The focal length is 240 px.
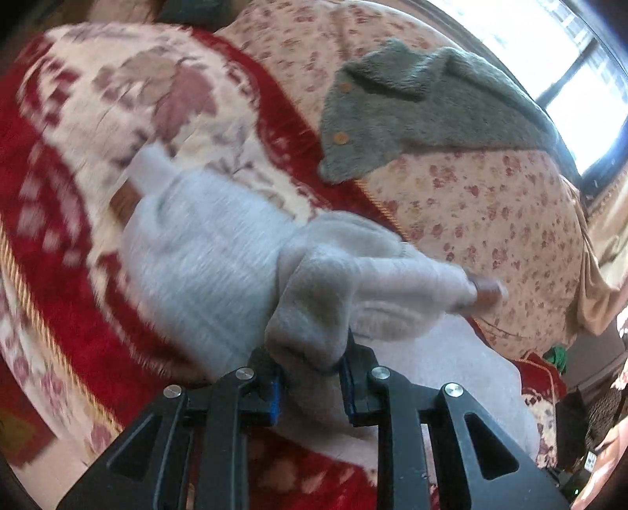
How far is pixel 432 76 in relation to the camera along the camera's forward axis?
1.082ft

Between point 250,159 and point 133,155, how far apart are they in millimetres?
191

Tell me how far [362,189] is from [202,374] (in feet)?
1.375

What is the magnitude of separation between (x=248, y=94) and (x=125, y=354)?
400 mm

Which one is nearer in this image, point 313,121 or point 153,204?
point 153,204

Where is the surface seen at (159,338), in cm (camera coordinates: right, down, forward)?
(-9.8, 4.8, 12.7)

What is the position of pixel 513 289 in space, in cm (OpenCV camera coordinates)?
(56.1, 7.1, 49.7)

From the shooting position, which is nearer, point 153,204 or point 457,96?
point 153,204

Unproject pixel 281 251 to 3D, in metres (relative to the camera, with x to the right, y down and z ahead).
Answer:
(-0.022, -0.009, 0.173)

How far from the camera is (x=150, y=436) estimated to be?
4.7 centimetres

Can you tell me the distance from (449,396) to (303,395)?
65mm

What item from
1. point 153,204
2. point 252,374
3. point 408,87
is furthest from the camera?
point 408,87

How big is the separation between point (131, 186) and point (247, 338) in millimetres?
159

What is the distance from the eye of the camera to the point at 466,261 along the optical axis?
476mm

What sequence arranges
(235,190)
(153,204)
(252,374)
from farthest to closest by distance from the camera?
(235,190)
(153,204)
(252,374)

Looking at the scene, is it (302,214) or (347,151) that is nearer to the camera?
(302,214)

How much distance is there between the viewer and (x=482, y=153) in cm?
42.0

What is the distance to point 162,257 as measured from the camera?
0.420 ft

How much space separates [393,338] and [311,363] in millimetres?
55

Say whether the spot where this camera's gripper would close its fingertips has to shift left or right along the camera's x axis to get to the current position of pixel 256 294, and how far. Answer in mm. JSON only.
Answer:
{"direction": "left", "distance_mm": 33}

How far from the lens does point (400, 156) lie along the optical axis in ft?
1.452

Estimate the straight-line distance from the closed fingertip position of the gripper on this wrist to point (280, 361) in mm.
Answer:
39

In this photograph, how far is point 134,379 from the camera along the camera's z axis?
0.104 meters

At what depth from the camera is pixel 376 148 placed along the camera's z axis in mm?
404

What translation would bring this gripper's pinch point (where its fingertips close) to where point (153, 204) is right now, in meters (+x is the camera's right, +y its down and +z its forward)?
(-0.110, -0.076, 0.007)

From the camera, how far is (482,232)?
466mm

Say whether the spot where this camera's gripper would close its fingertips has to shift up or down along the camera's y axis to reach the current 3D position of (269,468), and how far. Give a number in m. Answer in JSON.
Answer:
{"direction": "down", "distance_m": 0.101}
